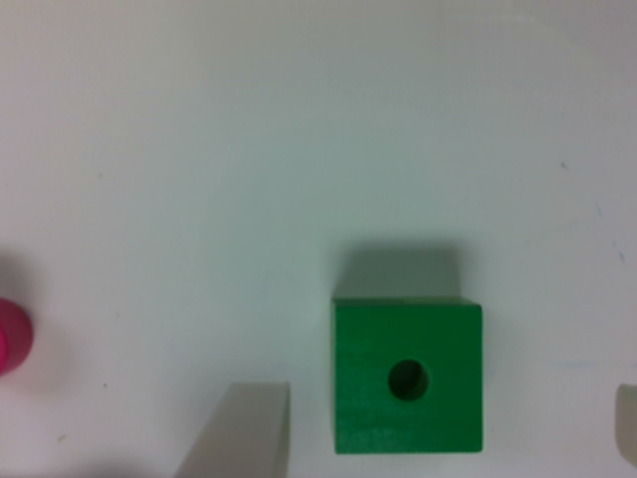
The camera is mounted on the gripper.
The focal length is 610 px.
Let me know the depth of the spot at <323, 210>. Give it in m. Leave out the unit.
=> 0.273
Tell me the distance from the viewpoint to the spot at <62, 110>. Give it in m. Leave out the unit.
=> 0.267
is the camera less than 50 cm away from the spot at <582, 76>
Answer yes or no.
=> Yes.
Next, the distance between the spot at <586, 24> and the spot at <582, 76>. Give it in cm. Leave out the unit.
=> 2.3
